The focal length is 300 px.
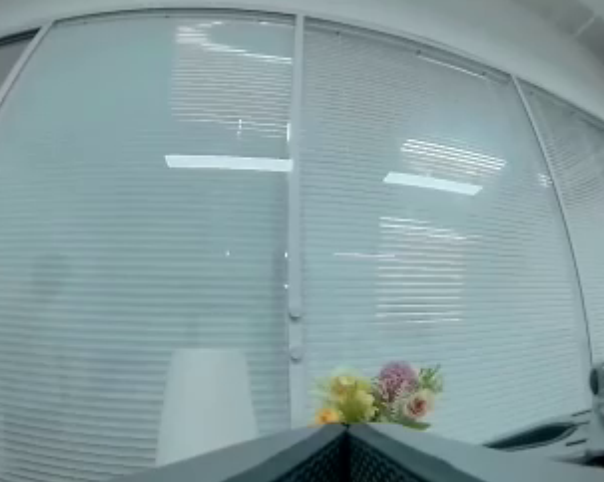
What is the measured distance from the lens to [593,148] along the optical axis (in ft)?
4.095

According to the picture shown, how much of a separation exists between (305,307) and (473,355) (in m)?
0.501

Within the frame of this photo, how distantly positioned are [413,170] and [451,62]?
769 millimetres

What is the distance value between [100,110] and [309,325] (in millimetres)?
939

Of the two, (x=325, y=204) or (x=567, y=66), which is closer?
(x=325, y=204)

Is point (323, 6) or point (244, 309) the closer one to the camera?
point (244, 309)

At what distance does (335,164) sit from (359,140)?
0.137 meters

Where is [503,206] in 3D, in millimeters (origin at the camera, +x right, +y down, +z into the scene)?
(715, -143, 941)

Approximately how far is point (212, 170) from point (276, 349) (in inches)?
20.32

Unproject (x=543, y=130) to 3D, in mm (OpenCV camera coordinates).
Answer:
(1156, -585, 1180)

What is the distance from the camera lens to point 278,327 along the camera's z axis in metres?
0.701

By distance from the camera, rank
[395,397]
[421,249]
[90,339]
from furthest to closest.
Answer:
[421,249]
[90,339]
[395,397]

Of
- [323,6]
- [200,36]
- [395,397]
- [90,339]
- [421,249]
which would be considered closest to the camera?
[395,397]

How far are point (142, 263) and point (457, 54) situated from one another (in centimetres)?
157.0

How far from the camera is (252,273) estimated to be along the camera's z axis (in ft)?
2.441

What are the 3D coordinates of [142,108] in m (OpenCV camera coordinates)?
(-0.508, -0.426, 0.893)

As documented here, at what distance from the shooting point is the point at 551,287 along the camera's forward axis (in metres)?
0.846

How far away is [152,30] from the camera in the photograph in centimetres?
104.4

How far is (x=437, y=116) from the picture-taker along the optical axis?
1.058 meters

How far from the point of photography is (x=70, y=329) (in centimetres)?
63.7

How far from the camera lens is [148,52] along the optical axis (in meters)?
0.992

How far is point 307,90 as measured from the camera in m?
1.004

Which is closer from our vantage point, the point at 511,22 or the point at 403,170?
the point at 403,170
